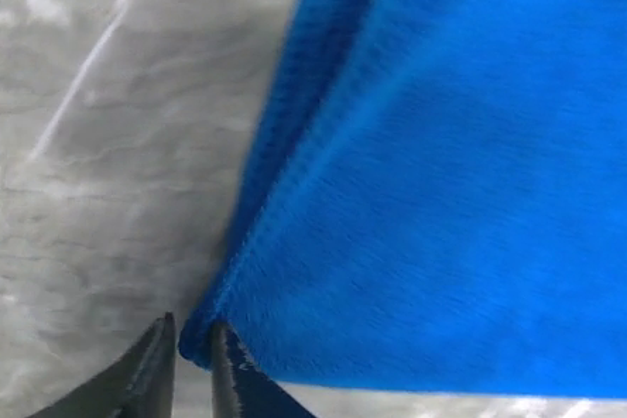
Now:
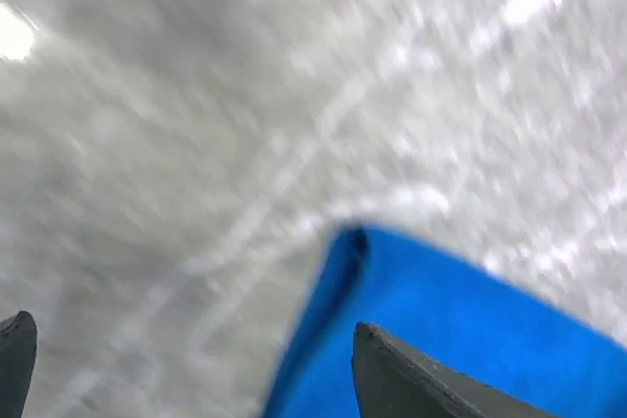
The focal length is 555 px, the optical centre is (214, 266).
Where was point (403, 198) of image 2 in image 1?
out of view
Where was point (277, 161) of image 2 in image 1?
out of view
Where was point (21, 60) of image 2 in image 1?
out of view
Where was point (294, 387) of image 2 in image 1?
[284, 223]
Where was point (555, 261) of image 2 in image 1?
out of view
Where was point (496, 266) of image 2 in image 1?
out of view
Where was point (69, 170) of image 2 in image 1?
out of view
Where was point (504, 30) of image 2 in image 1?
out of view
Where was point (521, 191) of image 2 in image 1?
out of view
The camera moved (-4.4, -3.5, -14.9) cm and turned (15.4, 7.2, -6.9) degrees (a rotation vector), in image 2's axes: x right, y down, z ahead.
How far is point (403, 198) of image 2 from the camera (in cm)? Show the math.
Same point in image 1: out of view, so can't triangulate
Depth by eye ≈ 29.4 cm
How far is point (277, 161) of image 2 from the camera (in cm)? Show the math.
Same point in image 1: out of view, so can't triangulate
Depth by eye ≈ 25.9 cm
